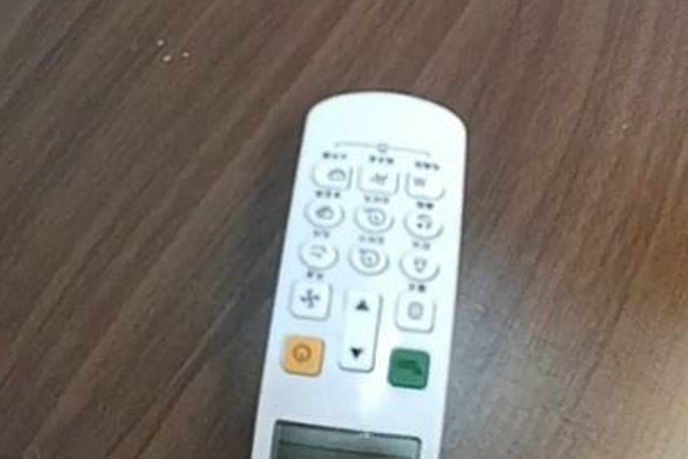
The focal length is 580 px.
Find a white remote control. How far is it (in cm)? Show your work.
Pixel: (357, 357)
Edges: (267, 347), (448, 371)
Size in pixels = √((448 - 267)² + (371 - 347)²) = 183 px
Actual size ≈ 4.6 cm
Distance from the camera = focal length × actual size / size in pixels = 580 × 4.6 / 183 = 14.6 cm
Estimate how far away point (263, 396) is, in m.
0.138
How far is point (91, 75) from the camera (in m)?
0.201
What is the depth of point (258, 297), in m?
0.168
